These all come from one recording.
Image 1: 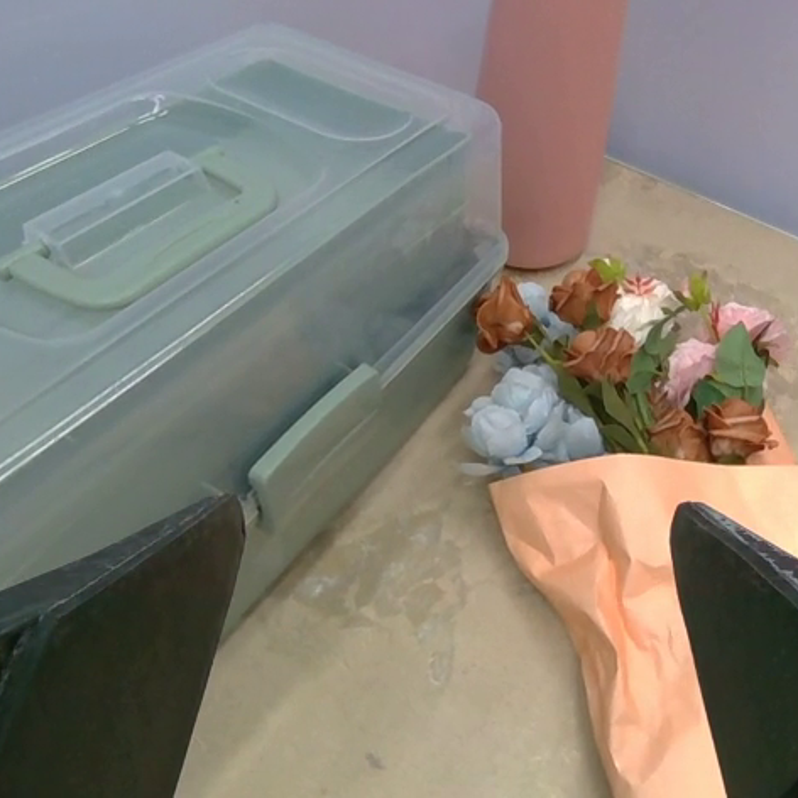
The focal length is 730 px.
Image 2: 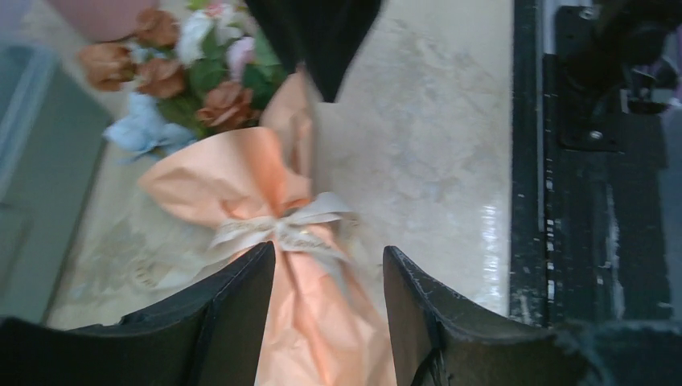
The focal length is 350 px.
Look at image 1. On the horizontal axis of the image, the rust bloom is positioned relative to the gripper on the right.
